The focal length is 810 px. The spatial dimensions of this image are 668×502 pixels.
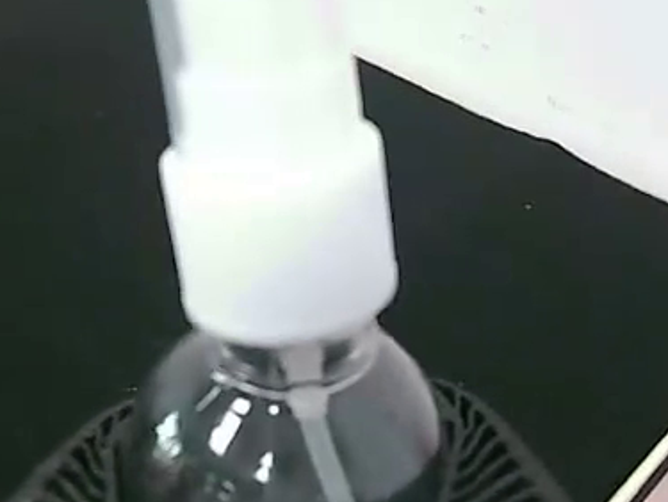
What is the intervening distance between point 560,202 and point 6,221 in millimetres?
215

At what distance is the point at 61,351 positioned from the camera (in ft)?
0.746

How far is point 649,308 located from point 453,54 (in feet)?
0.655

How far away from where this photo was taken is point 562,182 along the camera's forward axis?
35.0cm

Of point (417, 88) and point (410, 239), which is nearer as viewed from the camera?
point (410, 239)

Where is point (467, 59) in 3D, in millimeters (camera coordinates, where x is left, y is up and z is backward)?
(-70, 101, -429)

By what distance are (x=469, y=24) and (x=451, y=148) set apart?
0.091 metres

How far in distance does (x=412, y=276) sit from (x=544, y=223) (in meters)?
0.071

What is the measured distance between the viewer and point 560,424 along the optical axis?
23.7 centimetres

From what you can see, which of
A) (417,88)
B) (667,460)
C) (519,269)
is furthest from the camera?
(417,88)

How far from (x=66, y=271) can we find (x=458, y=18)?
25.8 cm

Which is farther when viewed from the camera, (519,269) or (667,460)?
(519,269)

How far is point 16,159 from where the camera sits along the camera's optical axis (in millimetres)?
295

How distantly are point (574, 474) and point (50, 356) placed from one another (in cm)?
14.9

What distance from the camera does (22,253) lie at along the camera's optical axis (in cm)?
25.7

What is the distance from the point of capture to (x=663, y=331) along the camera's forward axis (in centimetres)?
27.6

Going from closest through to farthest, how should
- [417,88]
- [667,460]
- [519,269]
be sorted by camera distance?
[667,460] → [519,269] → [417,88]

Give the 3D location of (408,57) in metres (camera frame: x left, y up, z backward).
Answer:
(-0.041, 0.107, -0.452)

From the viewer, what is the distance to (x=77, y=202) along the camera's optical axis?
281mm

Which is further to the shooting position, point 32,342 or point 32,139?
point 32,139

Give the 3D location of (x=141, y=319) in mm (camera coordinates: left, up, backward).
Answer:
(58, -21, -241)

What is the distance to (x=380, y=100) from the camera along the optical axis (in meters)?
0.391

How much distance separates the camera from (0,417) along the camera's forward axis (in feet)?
0.681
